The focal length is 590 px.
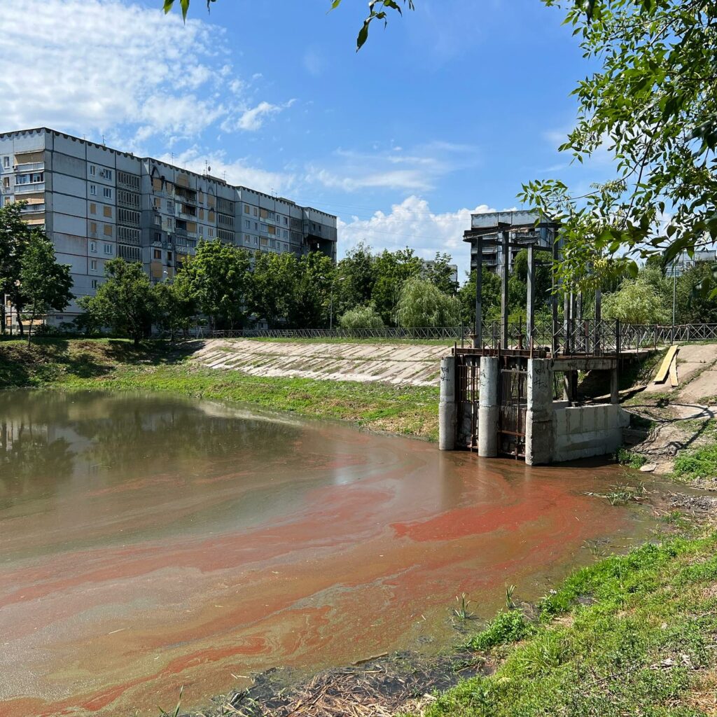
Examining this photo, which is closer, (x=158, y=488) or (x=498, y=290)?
(x=158, y=488)

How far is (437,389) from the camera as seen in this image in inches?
1323

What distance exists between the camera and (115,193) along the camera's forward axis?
241 ft

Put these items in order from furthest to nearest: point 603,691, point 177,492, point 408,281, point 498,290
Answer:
point 498,290, point 408,281, point 177,492, point 603,691

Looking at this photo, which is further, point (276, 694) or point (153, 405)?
point (153, 405)

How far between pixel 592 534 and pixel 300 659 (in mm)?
8320

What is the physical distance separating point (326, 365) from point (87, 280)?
4002cm

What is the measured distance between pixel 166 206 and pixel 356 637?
255 feet

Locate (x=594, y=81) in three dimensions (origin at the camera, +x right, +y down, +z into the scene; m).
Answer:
(3.17, -3.72, 7.96)

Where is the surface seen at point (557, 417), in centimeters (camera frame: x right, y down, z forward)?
(721, 215, 2153)

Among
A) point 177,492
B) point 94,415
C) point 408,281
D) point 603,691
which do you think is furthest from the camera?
point 408,281

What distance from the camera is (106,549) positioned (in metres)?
13.2

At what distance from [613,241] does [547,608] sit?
704cm

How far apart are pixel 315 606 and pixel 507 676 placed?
4.16 meters

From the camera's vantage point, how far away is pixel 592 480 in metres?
19.1

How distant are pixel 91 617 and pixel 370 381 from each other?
2954cm

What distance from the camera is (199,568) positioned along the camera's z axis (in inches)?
474

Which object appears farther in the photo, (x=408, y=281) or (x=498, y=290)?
(x=498, y=290)

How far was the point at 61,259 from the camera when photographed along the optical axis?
66688mm

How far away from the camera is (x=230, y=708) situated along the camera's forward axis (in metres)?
7.39

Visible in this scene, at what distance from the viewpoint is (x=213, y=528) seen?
573 inches

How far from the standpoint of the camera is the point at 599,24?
8.03 metres

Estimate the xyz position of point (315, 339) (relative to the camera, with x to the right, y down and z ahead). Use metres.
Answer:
(-4.02, -1.80, 55.31)
